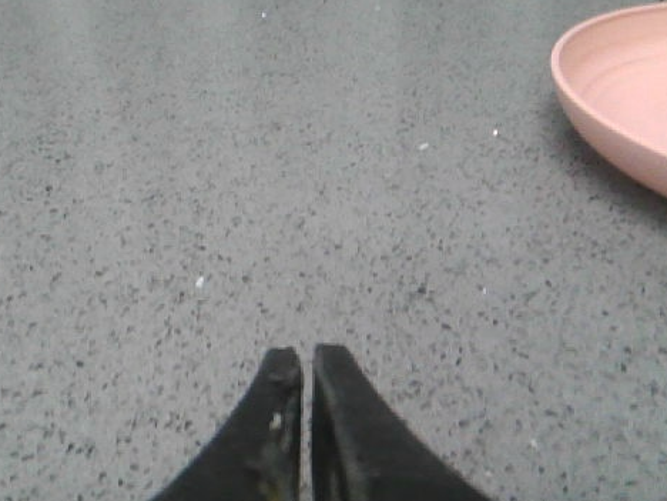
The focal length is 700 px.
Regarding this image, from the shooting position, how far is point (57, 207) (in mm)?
262

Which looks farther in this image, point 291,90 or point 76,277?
point 291,90

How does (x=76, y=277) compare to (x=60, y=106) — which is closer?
(x=76, y=277)

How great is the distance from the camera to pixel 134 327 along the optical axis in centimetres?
20.6

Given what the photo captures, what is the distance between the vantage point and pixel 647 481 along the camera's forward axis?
0.536 feet

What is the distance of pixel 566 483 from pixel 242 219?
140 mm

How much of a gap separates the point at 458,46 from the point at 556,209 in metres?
0.177

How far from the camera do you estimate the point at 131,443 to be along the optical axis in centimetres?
17.2

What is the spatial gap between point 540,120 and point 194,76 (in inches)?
7.02

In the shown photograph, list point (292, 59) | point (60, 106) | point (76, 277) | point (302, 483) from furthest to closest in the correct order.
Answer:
point (292, 59) > point (60, 106) > point (76, 277) > point (302, 483)

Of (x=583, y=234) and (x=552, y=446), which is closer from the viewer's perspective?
(x=552, y=446)

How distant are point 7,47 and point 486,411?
36.8cm

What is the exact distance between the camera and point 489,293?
0.218 m

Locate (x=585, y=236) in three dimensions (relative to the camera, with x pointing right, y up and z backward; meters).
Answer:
(0.085, 0.005, -0.242)

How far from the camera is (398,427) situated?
0.287 feet

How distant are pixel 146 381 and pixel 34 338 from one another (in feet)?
0.131

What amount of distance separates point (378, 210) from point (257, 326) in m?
0.074

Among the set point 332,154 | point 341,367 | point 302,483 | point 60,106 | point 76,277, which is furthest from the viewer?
point 60,106

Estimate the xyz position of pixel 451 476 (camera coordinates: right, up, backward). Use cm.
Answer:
(1.2, -2.4, -7.6)

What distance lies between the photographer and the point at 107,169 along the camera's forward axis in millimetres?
286

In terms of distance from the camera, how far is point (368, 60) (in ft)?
1.263

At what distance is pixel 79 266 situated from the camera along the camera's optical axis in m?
0.231

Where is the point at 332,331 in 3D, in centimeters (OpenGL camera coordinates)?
(0.0, -2.4, -20.4)
